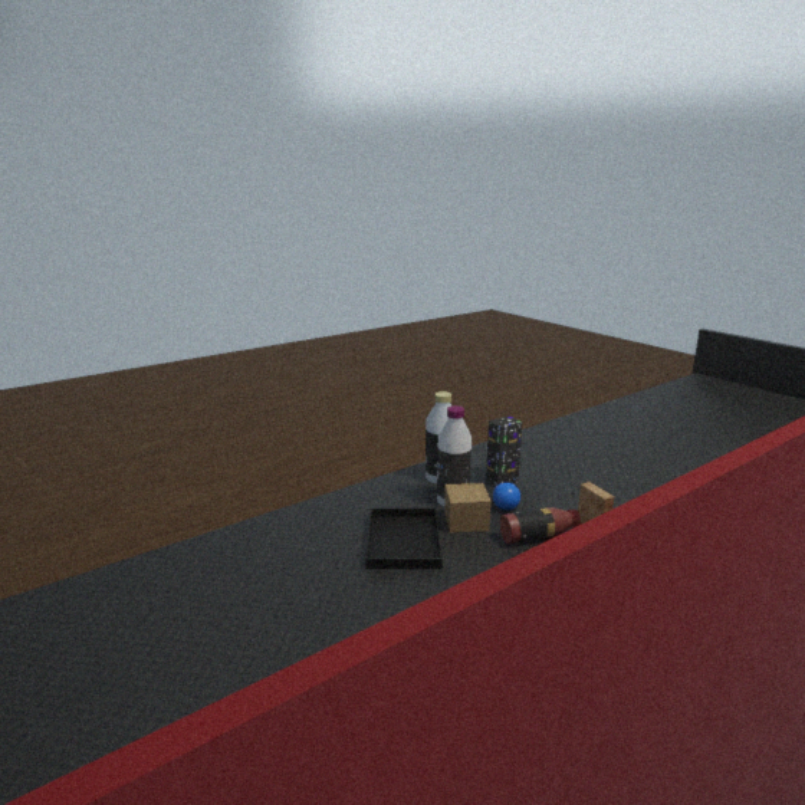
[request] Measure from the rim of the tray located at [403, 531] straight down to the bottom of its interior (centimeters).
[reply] 1.5
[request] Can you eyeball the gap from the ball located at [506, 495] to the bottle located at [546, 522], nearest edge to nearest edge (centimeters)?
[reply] 5.1
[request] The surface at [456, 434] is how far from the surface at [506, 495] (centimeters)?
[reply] 13.7
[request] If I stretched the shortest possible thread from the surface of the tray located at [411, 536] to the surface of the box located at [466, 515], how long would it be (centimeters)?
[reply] 1.6
